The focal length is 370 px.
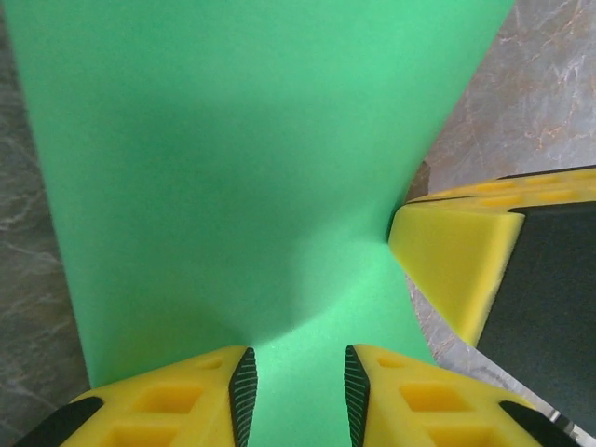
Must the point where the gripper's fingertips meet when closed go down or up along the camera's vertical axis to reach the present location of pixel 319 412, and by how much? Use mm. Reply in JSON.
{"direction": "down", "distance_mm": 24}

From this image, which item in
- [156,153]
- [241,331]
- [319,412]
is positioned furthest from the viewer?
[319,412]

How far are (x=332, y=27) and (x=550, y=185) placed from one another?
73mm

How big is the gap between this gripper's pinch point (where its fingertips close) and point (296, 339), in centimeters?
0.7

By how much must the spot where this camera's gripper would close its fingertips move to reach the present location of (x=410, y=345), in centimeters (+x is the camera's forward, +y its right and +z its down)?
(4.4, 4.3, 1.1)

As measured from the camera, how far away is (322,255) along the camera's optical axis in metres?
0.097

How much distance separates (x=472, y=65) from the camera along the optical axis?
11.7 centimetres

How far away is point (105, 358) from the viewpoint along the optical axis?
0.070 metres

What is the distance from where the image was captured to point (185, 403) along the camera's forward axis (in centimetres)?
7.1

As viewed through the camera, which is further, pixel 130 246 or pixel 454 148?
pixel 454 148

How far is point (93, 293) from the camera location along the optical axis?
0.064m

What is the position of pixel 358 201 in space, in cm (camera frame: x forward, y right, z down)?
(9.8, 1.7, -0.6)

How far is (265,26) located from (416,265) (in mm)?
72

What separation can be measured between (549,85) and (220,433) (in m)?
0.185

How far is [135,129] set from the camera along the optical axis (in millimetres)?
60

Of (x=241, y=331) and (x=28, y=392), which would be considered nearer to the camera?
(x=28, y=392)

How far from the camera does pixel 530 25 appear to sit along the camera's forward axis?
5.32 inches

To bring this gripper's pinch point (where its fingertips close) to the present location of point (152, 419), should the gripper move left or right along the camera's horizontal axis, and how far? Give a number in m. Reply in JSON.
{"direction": "left", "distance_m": 0.024}

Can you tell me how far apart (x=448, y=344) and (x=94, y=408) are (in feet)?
0.492

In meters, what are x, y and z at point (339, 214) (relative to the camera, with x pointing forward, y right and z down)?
(0.095, 0.012, -0.003)

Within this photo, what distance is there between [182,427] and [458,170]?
4.68 inches

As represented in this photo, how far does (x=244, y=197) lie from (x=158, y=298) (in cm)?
2.6

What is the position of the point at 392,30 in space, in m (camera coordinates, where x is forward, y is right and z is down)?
(0.084, 0.023, -0.045)

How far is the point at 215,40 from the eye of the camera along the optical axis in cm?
6.3

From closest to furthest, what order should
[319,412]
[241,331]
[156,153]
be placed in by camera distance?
[156,153] → [241,331] → [319,412]

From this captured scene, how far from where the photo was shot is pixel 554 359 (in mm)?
81
